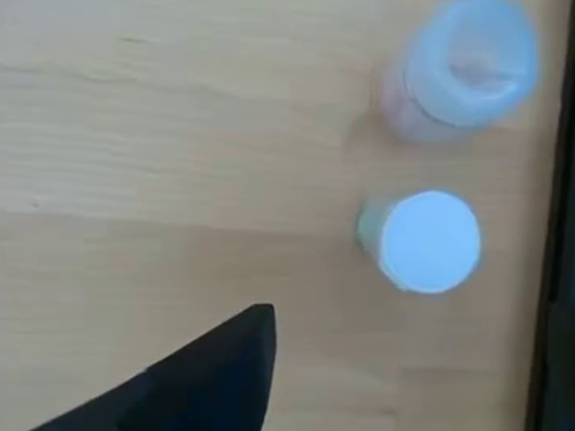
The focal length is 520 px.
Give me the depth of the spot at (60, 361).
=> The z-distance from the camera to the spot at (60, 361) is 19.0 centimetres.
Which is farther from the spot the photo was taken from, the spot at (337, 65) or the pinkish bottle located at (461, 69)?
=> Between the spot at (337, 65) and the pinkish bottle located at (461, 69), the more distant from the lens is the spot at (337, 65).
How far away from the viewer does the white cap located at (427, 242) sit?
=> Seen from the camera, the white cap located at (427, 242) lies at a depth of 12.7 centimetres.
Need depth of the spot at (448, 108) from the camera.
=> The spot at (448, 108) lies at roughly 13.4 centimetres from the camera.
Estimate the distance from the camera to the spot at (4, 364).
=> The image puts the spot at (4, 364) at a depth of 19.0 centimetres.
